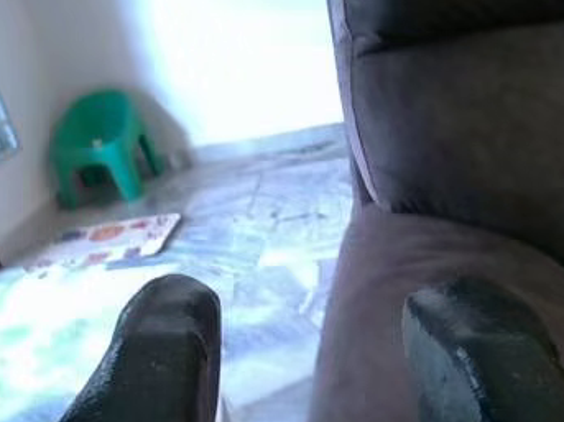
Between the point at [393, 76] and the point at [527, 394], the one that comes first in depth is the point at [527, 394].
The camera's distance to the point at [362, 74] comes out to 77 centimeters.
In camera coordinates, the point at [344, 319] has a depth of 59 centimeters.
